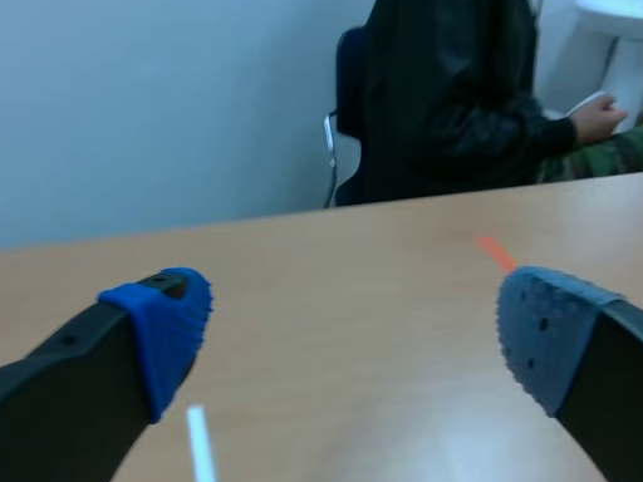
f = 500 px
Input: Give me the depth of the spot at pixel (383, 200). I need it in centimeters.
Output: 89.7 cm
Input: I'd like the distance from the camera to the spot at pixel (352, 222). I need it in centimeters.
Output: 58.3 cm
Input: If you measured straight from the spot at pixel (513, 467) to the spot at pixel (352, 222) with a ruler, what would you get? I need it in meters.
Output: 0.324 m
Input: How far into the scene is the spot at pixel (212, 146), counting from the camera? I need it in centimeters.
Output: 100.5 cm
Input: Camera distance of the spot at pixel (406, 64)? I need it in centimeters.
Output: 75.8 cm
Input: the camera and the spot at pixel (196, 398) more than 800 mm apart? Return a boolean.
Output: false
